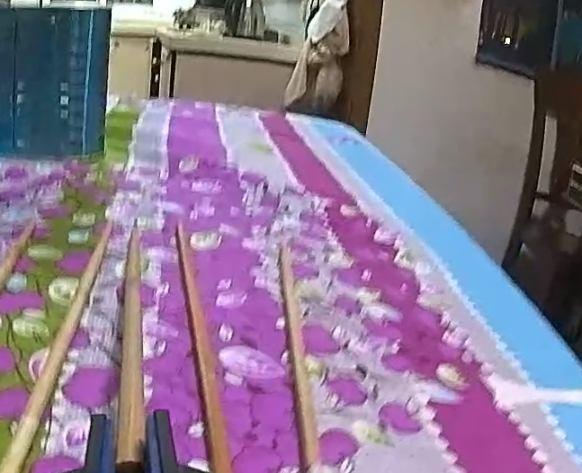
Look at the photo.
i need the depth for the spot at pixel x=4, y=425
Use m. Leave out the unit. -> 0.172
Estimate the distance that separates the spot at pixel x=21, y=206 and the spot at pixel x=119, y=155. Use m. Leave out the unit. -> 0.155
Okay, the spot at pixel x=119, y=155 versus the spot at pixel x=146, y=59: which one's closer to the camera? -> spot at pixel x=119, y=155
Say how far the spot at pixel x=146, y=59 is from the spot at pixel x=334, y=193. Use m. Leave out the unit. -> 2.864
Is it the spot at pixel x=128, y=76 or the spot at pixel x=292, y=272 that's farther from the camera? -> spot at pixel x=128, y=76
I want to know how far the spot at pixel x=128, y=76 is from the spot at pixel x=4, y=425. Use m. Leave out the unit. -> 3.168
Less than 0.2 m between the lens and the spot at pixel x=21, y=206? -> No
